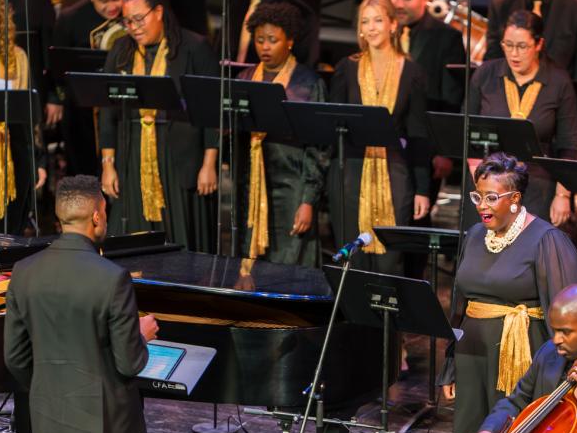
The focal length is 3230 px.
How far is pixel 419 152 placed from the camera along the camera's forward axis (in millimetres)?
17265

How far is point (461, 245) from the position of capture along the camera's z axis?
13.0 m

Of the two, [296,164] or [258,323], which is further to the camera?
[296,164]

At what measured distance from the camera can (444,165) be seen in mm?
19260

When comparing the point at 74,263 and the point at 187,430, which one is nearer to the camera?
the point at 74,263

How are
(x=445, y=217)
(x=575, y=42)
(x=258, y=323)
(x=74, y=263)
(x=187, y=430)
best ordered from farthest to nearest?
(x=445, y=217) → (x=575, y=42) → (x=187, y=430) → (x=258, y=323) → (x=74, y=263)

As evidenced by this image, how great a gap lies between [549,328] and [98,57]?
7979 millimetres

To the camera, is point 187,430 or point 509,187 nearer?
point 509,187

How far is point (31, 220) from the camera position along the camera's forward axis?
21.6 m

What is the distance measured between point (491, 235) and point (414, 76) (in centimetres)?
515

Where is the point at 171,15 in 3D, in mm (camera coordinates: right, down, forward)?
(-653, -1122, 18103)

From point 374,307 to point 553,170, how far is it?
442 cm

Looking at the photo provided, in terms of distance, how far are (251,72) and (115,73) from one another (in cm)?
75

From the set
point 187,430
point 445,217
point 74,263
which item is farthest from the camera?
point 445,217

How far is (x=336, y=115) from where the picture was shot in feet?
52.6

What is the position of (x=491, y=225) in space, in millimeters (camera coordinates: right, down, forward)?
(743, 33, 11833)

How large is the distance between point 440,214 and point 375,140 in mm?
8100

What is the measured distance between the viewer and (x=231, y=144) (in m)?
16.6

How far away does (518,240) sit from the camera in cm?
1184

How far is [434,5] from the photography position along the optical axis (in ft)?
74.7

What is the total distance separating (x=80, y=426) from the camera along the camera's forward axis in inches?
415

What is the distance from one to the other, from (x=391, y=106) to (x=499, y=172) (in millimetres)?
5309

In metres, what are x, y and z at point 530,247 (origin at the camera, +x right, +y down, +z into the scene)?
(0.88, 0.11, 11.77)
